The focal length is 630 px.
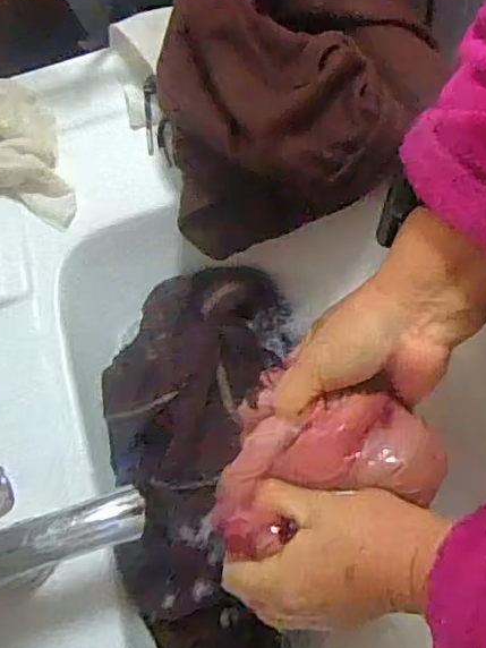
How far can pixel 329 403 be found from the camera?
37.4cm

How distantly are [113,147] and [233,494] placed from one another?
35.2 cm

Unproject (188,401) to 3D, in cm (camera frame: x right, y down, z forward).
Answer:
(-4.3, 6.2, 56.2)

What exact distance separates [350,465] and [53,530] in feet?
0.601

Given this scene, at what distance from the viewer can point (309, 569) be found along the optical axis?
1.164 feet

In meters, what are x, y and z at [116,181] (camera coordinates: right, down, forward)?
(-0.114, -0.133, 0.591)

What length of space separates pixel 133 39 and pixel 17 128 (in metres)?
0.130

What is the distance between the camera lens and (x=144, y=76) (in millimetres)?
581

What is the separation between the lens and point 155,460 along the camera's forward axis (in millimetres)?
541

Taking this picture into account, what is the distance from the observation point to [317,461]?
0.362 m

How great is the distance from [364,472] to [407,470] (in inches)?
0.98

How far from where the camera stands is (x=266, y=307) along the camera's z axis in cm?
61.9

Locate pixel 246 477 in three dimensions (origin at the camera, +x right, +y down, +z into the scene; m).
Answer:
(0.004, 0.086, 0.386)

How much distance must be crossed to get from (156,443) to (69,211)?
21.8cm

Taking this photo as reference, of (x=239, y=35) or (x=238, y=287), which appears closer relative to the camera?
(x=239, y=35)

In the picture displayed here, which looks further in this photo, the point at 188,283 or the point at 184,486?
the point at 188,283

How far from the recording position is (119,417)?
0.553 metres

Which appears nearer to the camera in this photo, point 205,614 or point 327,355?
point 327,355

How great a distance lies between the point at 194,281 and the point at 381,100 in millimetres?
251

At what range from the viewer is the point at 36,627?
51.0 centimetres

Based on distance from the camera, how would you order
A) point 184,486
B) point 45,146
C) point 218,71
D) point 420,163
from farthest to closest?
point 45,146, point 184,486, point 218,71, point 420,163

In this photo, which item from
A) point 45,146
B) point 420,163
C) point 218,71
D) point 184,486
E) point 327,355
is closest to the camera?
point 420,163

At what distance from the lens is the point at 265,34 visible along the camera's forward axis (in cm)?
48.4
